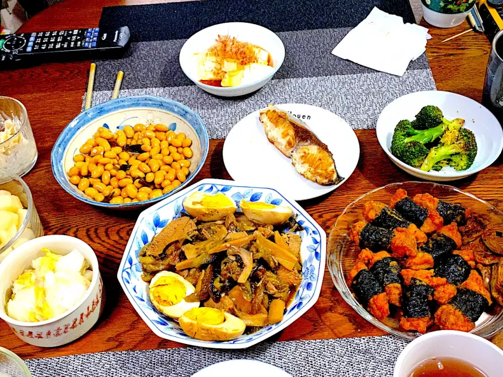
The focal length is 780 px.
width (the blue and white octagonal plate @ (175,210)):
0.214 meters
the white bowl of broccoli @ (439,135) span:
0.151 meters
